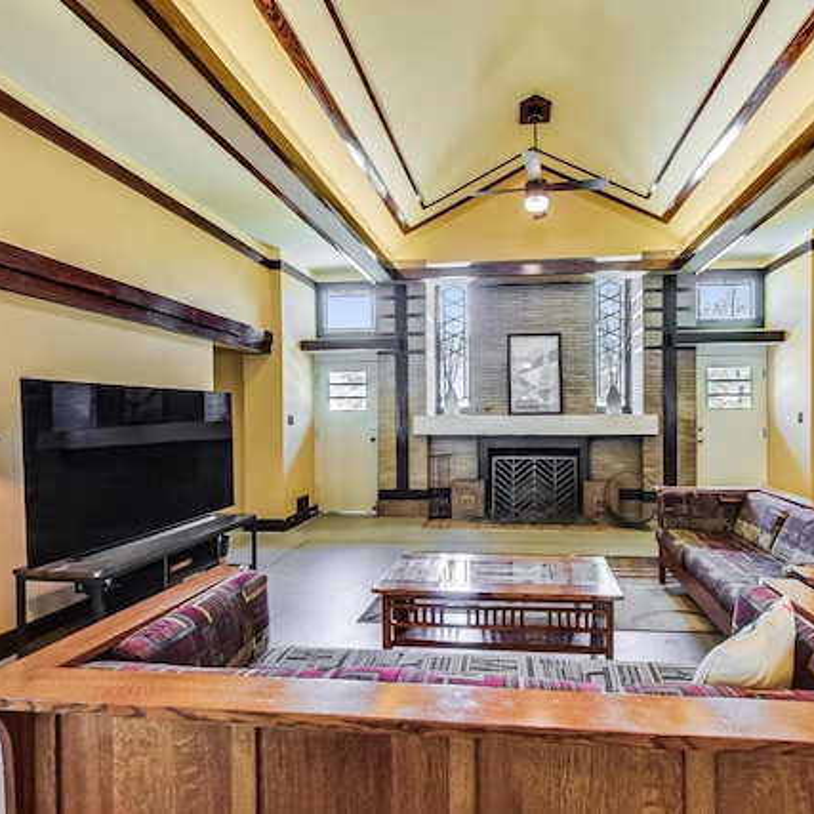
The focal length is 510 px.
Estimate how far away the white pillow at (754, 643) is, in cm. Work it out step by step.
Edges: (695, 670), (794, 670)
Real size ≈ 25.4 cm
Size in the image = 794 - 695 = 99 px
Distance from the camera = focal length · real size / size in the image = 510 · 25.4 / 99 = 130.8 cm
